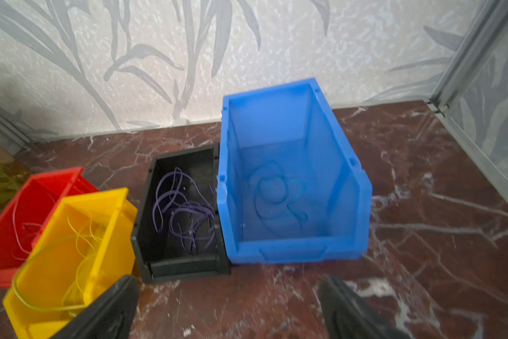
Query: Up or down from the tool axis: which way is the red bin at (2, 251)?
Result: In the tool frame, pointing straight at the red bin at (2, 251) requires the gripper to move down.
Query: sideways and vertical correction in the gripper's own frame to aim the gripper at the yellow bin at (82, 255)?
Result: The gripper should go 245 mm left and 171 mm down.
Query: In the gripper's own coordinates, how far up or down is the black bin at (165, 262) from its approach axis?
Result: The up/down offset of the black bin at (165, 262) from the tool axis, in the end effector's frame, is 124 mm down.
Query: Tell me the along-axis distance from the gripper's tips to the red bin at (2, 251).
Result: 166 mm along the approach axis.
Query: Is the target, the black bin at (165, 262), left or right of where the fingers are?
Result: Left, that's it.
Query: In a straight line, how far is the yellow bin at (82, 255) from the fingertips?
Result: The gap is 342 mm.
